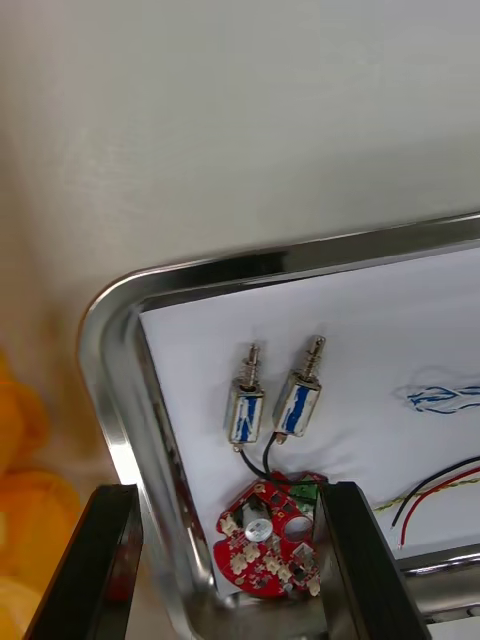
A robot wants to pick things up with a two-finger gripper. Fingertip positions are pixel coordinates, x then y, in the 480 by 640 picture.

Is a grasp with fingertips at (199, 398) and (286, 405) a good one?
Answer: Yes

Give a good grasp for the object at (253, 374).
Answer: [[205, 396], [279, 398]]

